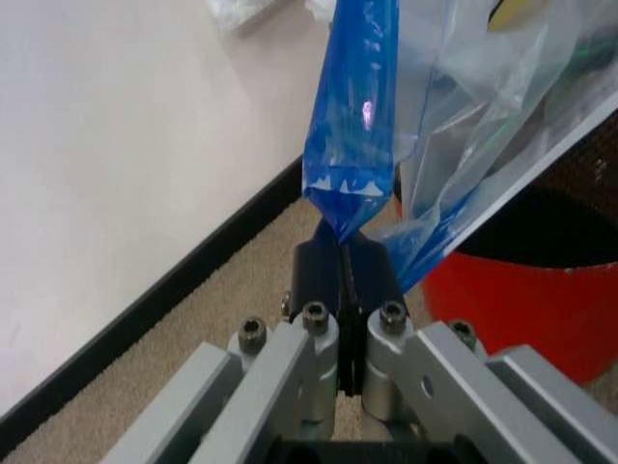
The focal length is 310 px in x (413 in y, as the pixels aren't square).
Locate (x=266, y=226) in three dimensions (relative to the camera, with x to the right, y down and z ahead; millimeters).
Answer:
(-77, -13, 606)

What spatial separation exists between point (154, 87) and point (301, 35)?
0.738ft

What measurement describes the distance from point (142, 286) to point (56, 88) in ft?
0.849

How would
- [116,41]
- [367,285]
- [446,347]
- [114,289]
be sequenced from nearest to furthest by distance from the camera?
[446,347]
[367,285]
[116,41]
[114,289]

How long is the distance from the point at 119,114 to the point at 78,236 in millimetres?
149

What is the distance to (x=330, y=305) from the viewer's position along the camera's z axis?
0.102 meters

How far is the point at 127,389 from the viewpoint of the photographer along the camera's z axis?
51.0cm

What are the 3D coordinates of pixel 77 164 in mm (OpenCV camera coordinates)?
(-305, -71, 413)

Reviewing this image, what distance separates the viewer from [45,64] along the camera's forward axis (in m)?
0.360

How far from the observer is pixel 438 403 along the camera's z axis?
74 mm

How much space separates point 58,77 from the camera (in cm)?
37.0

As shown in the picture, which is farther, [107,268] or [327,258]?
[107,268]

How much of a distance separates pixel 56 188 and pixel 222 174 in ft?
0.730

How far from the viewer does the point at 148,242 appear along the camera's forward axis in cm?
50.6

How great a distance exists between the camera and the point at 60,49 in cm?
36.1

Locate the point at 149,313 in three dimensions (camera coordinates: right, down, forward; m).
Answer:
(-0.283, 0.105, 0.560)

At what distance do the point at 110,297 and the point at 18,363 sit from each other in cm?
14.5

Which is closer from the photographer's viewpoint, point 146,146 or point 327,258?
point 327,258

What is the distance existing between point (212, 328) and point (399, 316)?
47.6 cm

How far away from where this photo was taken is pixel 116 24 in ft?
1.232

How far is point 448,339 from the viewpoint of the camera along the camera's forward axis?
7.7 cm

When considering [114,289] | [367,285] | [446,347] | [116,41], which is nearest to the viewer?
[446,347]

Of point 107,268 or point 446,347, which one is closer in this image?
point 446,347
